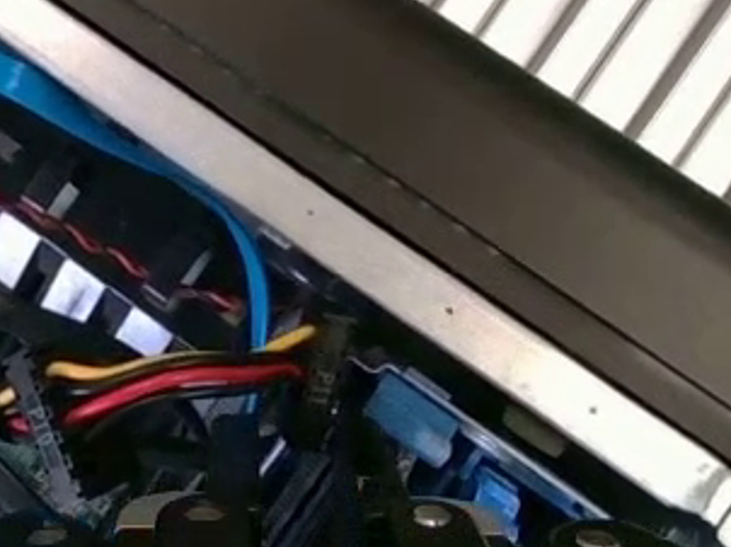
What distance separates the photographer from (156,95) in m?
0.161

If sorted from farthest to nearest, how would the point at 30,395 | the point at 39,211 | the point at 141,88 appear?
the point at 39,211 > the point at 141,88 > the point at 30,395

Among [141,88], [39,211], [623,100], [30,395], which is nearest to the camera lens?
[30,395]

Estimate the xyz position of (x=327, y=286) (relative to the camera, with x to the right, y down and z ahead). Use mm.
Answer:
(-8, 2, 189)

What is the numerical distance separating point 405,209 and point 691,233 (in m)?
0.047

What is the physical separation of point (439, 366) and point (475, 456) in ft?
0.100

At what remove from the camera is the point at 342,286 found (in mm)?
187

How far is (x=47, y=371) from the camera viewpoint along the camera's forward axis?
140 mm

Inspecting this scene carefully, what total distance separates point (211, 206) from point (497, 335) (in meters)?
0.076

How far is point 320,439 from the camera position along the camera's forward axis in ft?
0.547

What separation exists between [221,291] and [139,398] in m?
0.088

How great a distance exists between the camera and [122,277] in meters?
0.228

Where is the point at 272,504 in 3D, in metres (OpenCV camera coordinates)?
(-0.018, 0.043, 0.184)

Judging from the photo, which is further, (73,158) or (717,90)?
(717,90)

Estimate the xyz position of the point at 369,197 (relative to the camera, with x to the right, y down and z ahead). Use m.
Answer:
(0.000, -0.013, 0.163)

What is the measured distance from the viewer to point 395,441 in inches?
7.04

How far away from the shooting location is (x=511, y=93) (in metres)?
0.165

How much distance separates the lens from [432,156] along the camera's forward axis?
0.531 feet

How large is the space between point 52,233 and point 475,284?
4.30 inches

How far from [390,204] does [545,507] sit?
0.085 metres

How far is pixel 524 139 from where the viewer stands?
0.163 metres

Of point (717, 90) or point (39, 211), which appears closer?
point (39, 211)
